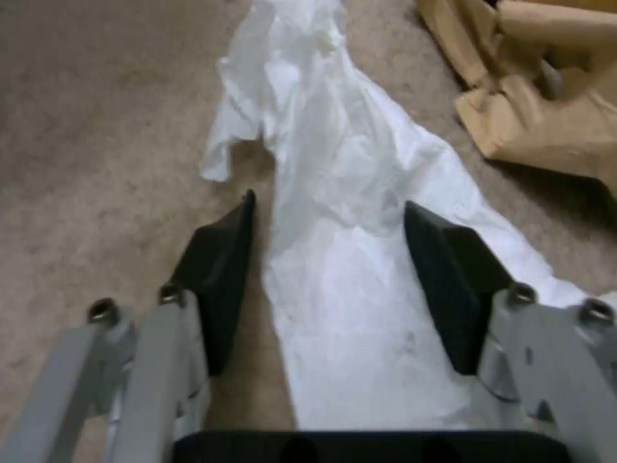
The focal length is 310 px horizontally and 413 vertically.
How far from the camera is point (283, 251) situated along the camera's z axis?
0.417 feet

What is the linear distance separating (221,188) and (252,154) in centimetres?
2.1

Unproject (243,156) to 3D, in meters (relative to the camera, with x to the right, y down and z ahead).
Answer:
(-0.032, -0.027, 0.153)

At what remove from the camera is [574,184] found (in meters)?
0.170

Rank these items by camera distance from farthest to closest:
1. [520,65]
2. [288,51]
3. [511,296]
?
[520,65] > [288,51] > [511,296]

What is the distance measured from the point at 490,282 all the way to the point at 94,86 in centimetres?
19.1

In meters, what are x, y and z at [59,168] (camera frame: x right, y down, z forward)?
(-0.110, -0.021, 0.138)

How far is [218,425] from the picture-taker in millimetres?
105

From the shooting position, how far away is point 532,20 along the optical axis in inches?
5.66

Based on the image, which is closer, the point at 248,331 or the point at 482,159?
the point at 248,331

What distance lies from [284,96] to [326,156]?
26 millimetres

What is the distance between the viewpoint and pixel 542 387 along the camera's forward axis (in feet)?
0.218

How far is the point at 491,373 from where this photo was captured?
3.29 inches

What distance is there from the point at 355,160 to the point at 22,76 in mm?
172

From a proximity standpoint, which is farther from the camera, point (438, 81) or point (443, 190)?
point (438, 81)

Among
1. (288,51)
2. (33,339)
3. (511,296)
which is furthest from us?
(288,51)

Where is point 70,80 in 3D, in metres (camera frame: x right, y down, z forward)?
(-0.125, -0.059, 0.163)

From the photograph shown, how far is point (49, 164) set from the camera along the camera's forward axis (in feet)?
0.453

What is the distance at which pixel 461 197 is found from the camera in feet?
0.431

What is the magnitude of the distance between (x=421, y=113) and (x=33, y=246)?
0.629ft

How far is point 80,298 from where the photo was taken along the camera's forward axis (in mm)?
114

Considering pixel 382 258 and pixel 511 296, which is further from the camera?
pixel 382 258

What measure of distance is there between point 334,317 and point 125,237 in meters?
0.088
